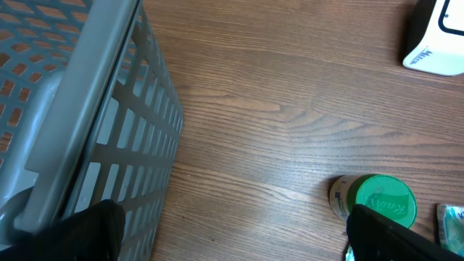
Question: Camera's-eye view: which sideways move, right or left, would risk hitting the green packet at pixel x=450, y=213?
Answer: right

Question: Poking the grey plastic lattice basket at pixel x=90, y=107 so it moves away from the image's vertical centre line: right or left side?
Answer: right

